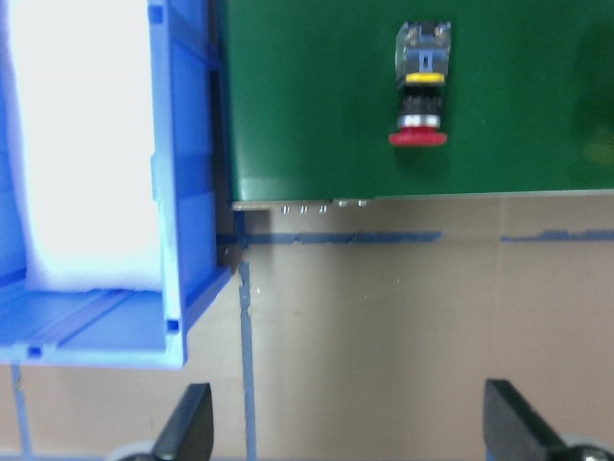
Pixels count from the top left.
Q: Work out which of the surface at x=312, y=222 and the surface at x=153, y=326 is closer to the camera.
A: The surface at x=153, y=326.
Q: Estimate the distance between the camera and the surface at x=384, y=321.
A: 42.3 cm.
Q: What's the 3D distance the surface at x=312, y=222 to the surface at x=384, y=321?
A: 11.7 cm.
